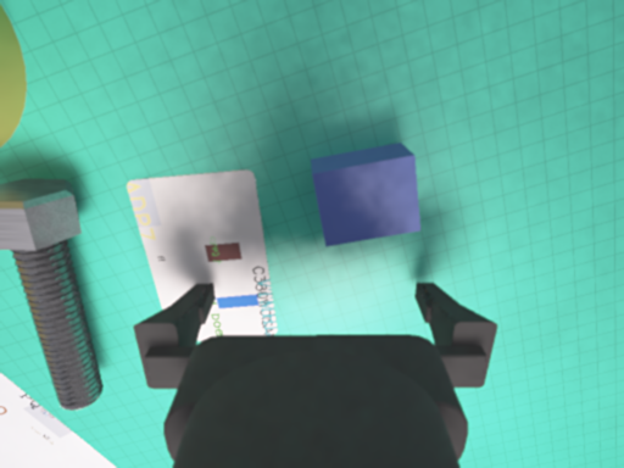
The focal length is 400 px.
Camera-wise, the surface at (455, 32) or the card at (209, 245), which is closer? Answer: surface at (455, 32)
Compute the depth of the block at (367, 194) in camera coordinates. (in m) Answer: 0.150
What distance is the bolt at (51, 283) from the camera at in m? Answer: 0.162
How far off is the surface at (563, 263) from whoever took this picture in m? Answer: 0.190
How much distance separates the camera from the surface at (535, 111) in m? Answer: 0.160
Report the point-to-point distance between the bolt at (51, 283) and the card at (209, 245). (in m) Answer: 0.064
